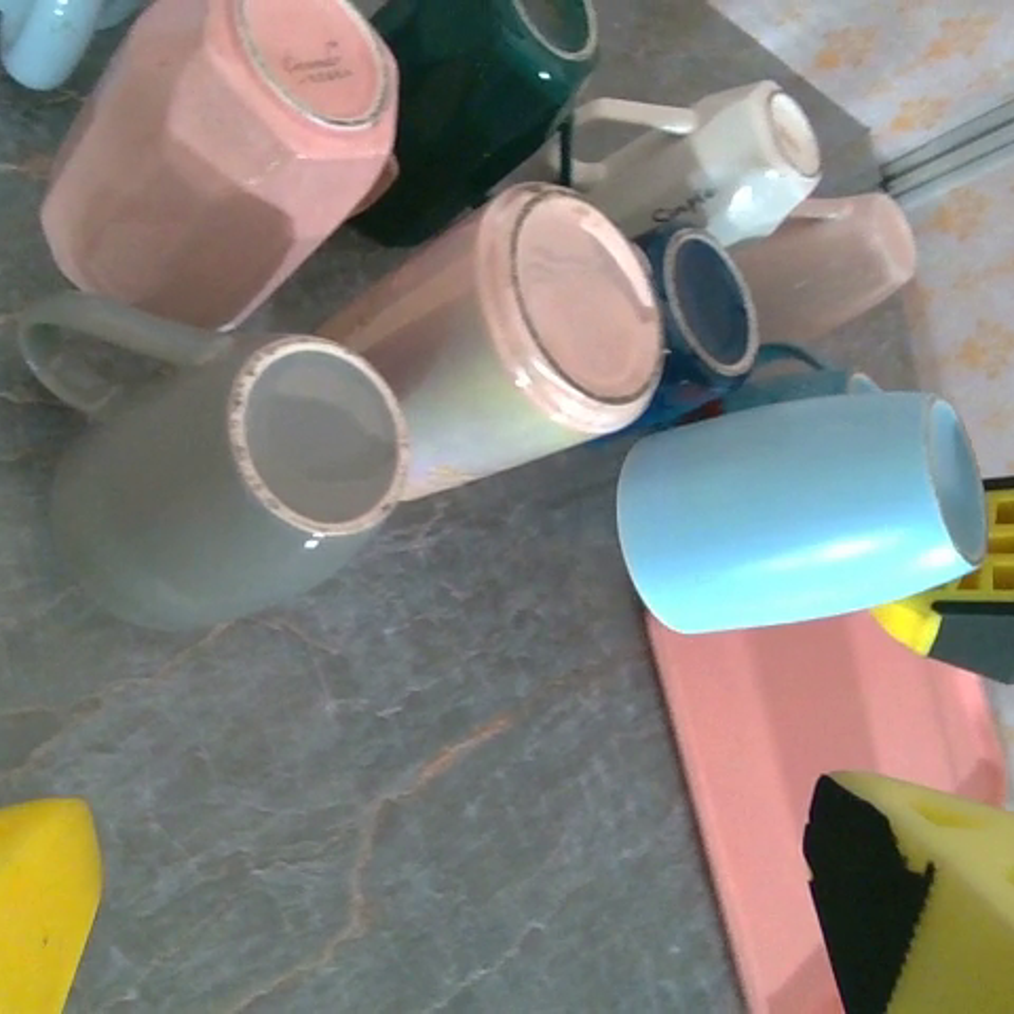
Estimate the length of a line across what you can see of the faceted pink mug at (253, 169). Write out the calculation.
Actual span ≈ 7.8 cm
Opposite edges: (101, 77), (341, 223)
Apparent span = √((341 − 101)² + (223 − 77)²) = 281 px
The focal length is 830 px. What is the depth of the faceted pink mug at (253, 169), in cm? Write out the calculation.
Depth = focal length × actual span / apparent span = 830 × 7.8 / 281 = 23.0 cm
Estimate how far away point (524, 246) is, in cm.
25.1
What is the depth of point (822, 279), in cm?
49.2
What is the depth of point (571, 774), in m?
0.379
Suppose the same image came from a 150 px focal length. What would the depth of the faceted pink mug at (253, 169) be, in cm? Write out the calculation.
Depth = focal length × actual span / apparent span = 150 × 7.8 / 281 = 4.2 cm
